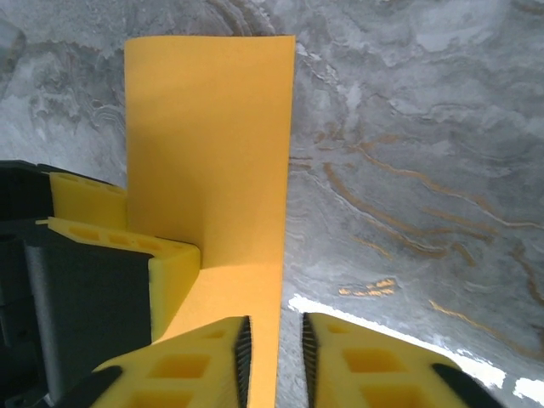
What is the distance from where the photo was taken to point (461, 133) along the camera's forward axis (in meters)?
0.102

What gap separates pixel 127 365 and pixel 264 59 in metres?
0.124

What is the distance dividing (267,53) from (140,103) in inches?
2.56

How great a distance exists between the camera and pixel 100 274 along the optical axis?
10.8cm

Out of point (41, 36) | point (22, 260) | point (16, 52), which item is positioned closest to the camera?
point (22, 260)

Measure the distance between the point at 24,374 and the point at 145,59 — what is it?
13.5 cm

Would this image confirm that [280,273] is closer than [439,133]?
No

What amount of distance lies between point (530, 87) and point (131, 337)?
150 mm

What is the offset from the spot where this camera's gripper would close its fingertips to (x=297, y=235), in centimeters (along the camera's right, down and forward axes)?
(0.9, -2.2, 4.8)

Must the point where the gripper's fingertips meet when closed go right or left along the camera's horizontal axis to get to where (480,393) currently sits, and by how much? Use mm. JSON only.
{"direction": "right", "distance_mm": 34}

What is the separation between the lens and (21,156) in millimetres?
336

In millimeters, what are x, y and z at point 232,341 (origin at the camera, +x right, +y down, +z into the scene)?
(-9, 31, 74)

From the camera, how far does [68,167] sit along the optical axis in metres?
0.271

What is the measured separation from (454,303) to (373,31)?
0.097 metres

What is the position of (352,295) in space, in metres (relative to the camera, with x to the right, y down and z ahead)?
(0.031, 0.035, 0.128)

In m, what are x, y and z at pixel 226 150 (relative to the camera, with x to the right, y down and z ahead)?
(-0.021, -0.025, 0.153)

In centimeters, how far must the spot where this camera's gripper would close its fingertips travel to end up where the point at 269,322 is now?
6.3

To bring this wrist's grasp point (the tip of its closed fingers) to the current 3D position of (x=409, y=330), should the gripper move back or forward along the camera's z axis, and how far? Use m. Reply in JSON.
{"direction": "forward", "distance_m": 0.023}

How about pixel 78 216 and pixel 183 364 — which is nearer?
pixel 183 364

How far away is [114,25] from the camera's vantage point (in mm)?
214

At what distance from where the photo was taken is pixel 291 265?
145mm

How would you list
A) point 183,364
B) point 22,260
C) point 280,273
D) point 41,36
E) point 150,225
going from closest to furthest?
point 183,364 → point 22,260 → point 280,273 → point 150,225 → point 41,36

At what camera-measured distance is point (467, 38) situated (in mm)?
99

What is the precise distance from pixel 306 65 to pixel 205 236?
0.090 meters

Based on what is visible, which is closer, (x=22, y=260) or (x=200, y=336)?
(x=200, y=336)

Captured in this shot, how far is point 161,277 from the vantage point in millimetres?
120

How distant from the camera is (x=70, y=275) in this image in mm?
102
